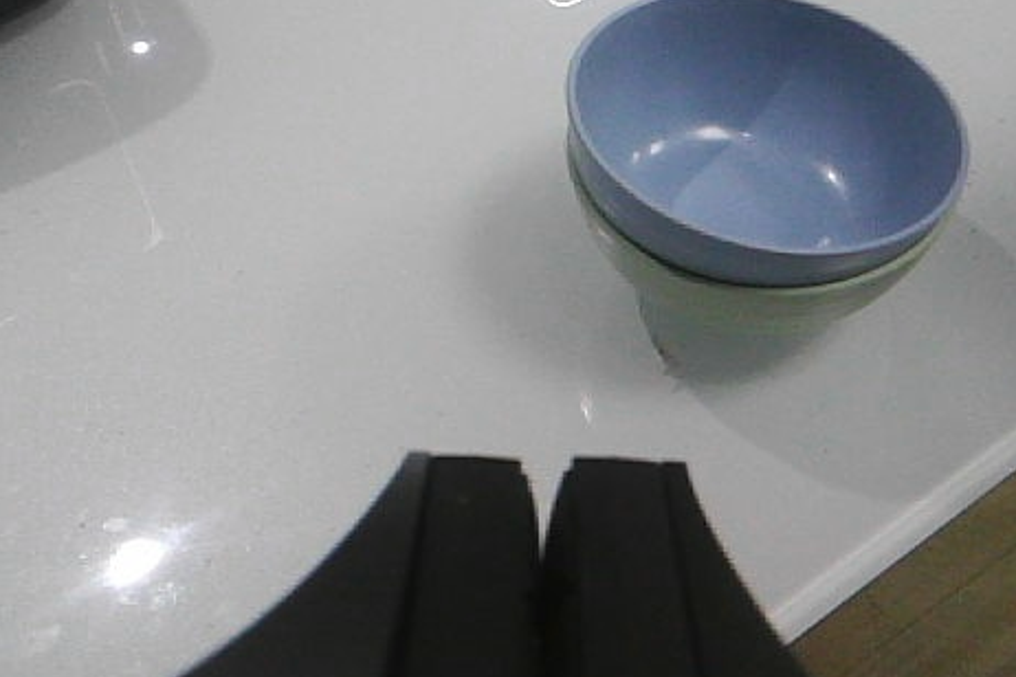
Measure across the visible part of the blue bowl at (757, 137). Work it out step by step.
Physical size ≈ 13.3 cm
Opposite edges: (570, 138), (964, 138)
Size in the image = 964 - 570 = 394 px
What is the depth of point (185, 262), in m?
0.42
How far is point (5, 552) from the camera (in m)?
0.35
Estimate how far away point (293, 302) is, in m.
0.41
